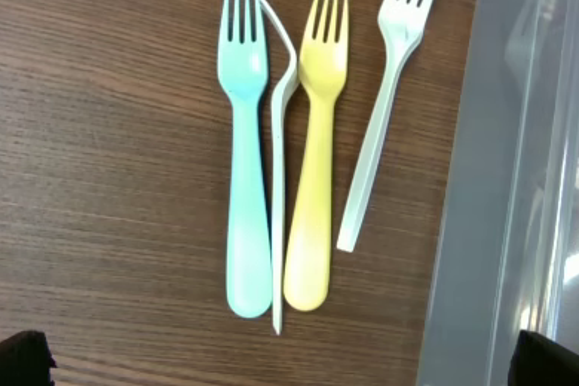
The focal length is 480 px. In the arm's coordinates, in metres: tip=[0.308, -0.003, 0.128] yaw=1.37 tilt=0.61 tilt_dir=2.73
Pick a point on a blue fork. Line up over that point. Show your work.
Blue fork: pixel (244, 57)
Where the gripper would land: (237, 295)
Offset right in the image ~ 0.000 m
Offset up in the image ~ 0.116 m
Image right, in the arm's axes = (cos(yaw), sin(yaw)) = (cos(1.37), sin(1.37)) = (0.199, 0.980)
Image up, in the arm's axes = (-sin(yaw), cos(yaw)) = (-0.980, 0.199)
Move = offset right * image right + offset up * image up = 0.000 * (0.199, 0.980) + 0.116 * (-0.980, 0.199) = (-0.114, 0.023) m
New position = tip + move = (0.308, -0.003) + (-0.114, 0.023) = (0.194, 0.020) m
Distance to move = sqrt((-0.114)**2 + 0.023**2) = 0.116 m
Lined up to begin with (within 0.02 m)? 0.116 >= 0.02, so no
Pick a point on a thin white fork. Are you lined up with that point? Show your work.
Thin white fork: pixel (406, 6)
Where the gripper would land: (237, 295)
Offset right in the image ~ 0.087 m
Offset up in the image ~ 0.152 m
Image right, in the arm's axes = (cos(yaw), sin(yaw)) = (cos(1.37), sin(1.37)) = (0.199, 0.980)
Image up, in the arm's axes = (-sin(yaw), cos(yaw)) = (-0.980, 0.199)
Move = offset right * image right + offset up * image up = 0.087 * (0.199, 0.980) + 0.152 * (-0.980, 0.199) = (-0.132, 0.116) m
New position = tip + move = (0.308, -0.003) + (-0.132, 0.116) = (0.176, 0.113) m
Distance to move = sqrt((-0.132)**2 + 0.116**2) = 0.176 m
Lined up (within 0.02 m)? 0.176 >= 0.02, so no
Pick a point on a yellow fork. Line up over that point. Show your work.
Yellow fork: pixel (322, 55)
Where the gripper would land: (237, 295)
Offset right in the image ~ 0.041 m
Offset up in the image ~ 0.121 m
Image right, in the arm's axes = (cos(yaw), sin(yaw)) = (cos(1.37), sin(1.37)) = (0.199, 0.980)
Image up, in the arm's axes = (-sin(yaw), cos(yaw)) = (-0.980, 0.199)
Move = offset right * image right + offset up * image up = 0.041 * (0.199, 0.980) + 0.121 * (-0.980, 0.199) = (-0.110, 0.064) m
New position = tip + move = (0.308, -0.003) + (-0.110, 0.064) = (0.198, 0.061) m
Distance to move = sqrt((-0.110)**2 + 0.064**2) = 0.127 m
Lined up to begin with (within 0.02 m)? 0.127 >= 0.02, so no
